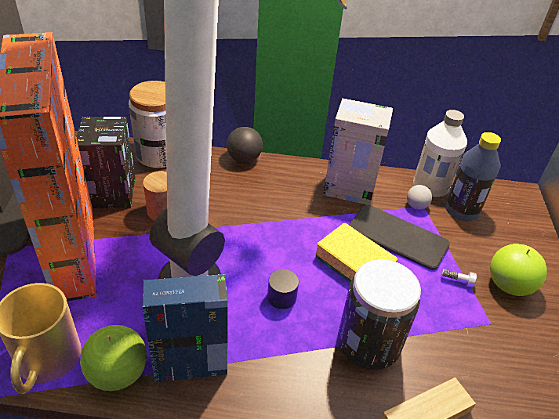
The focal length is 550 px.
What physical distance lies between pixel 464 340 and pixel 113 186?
58.2 cm

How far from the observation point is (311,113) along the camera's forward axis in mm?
2178

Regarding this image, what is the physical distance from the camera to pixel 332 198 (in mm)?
969

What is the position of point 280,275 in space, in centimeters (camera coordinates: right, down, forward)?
(0.1, 9.4, 78.3)

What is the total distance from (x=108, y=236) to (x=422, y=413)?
52.9 centimetres

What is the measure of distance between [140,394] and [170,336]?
0.109 meters

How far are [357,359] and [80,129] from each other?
53.8 centimetres

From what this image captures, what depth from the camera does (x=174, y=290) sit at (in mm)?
602

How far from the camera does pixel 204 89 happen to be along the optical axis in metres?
0.563

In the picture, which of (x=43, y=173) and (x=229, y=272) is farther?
(x=229, y=272)

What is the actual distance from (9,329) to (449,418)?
21.60 inches

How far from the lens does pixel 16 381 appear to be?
61.2cm

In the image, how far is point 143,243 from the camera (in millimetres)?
861

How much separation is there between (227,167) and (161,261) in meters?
0.248

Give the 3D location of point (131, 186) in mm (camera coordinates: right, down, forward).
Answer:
(-251, -39, 924)

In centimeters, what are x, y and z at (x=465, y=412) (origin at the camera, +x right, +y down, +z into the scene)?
(23.0, 25.1, 68.2)

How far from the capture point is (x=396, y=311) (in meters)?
0.640

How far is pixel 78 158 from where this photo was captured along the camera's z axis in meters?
0.789

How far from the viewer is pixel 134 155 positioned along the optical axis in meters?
1.020
